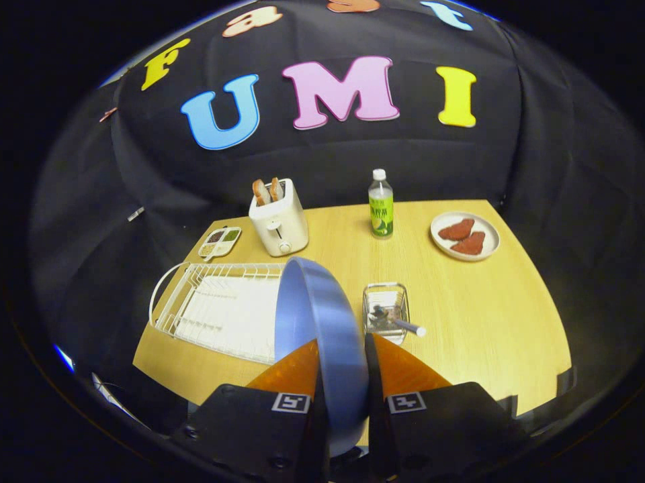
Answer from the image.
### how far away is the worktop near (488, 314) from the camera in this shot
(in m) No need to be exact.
approx. 0.32 m

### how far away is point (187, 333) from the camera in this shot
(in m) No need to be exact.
approx. 0.44 m

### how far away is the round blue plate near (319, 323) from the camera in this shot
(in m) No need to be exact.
approx. 0.10 m

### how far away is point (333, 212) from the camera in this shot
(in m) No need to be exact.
approx. 0.74 m

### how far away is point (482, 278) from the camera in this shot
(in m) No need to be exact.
approx. 0.39 m

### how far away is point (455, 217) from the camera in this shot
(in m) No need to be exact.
approx. 0.56 m

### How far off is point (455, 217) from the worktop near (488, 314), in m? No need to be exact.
approx. 0.35 m

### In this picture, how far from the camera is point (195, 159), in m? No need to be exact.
approx. 0.71 m

